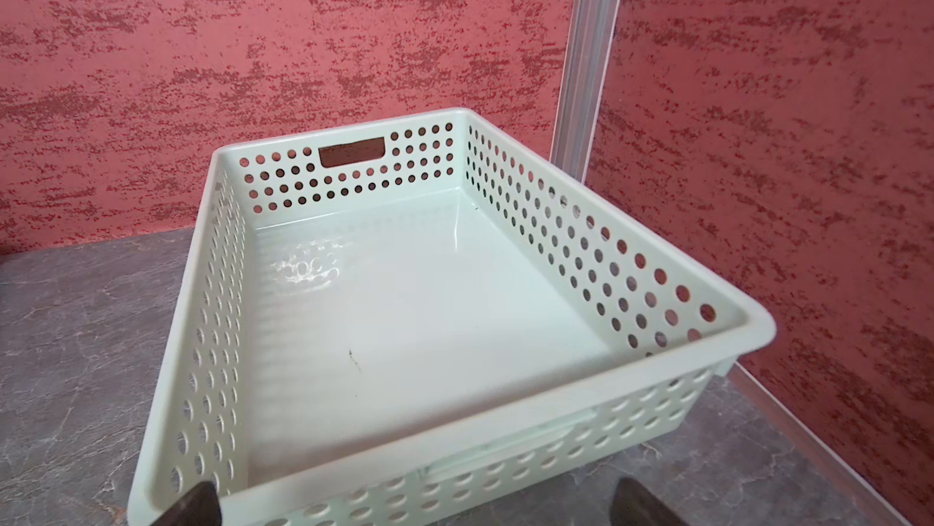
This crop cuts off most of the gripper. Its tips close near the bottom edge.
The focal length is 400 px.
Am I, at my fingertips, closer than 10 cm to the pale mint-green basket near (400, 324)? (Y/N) N
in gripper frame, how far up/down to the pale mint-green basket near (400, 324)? 7.1 cm down
